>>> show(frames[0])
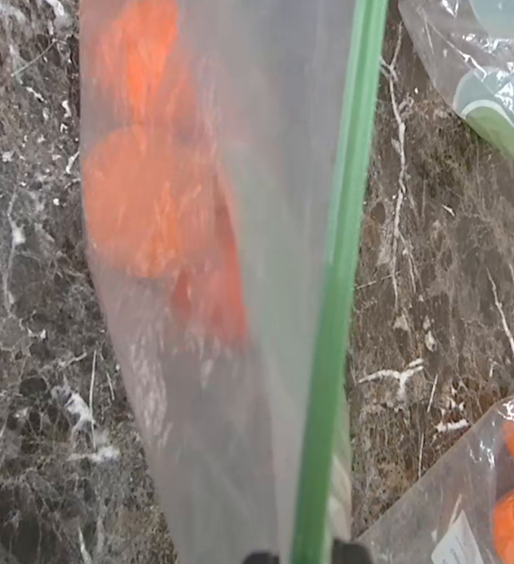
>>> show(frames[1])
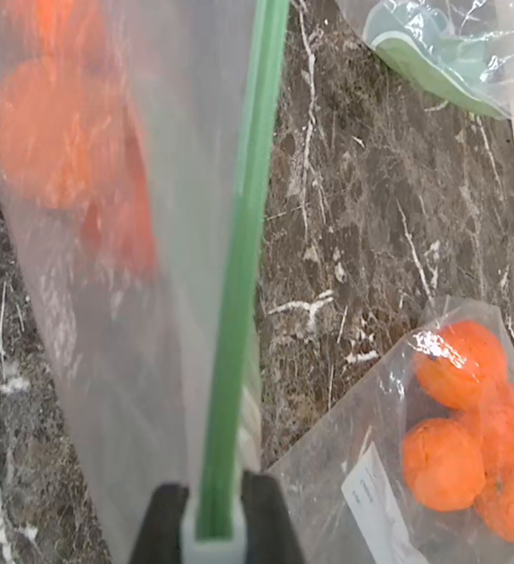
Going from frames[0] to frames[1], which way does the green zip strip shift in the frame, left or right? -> Left
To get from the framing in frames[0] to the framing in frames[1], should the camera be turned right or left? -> Right
